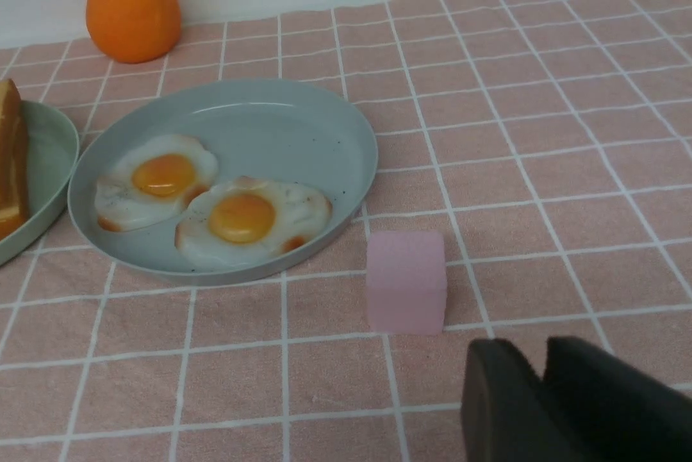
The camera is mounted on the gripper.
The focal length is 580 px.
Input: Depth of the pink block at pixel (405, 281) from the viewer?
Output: Roughly 25.7 cm
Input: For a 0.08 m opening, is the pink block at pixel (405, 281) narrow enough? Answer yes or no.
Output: Yes
